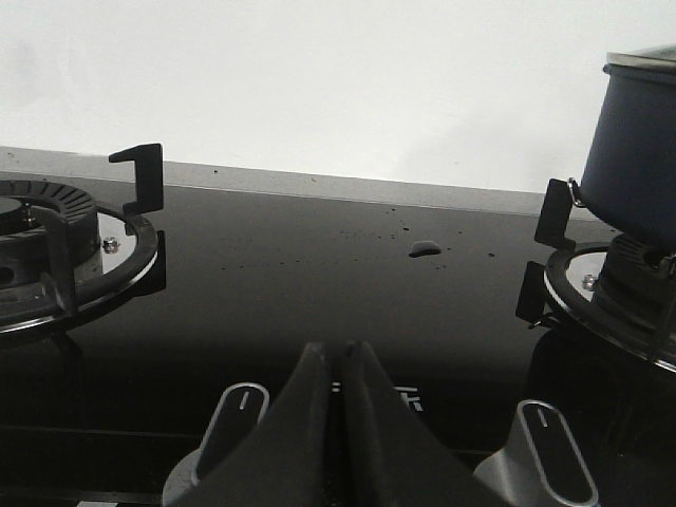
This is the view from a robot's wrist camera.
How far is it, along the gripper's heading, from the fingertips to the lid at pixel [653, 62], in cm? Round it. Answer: 17
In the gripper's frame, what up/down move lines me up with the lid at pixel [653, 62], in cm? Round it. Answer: up by 6
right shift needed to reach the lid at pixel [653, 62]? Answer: yep
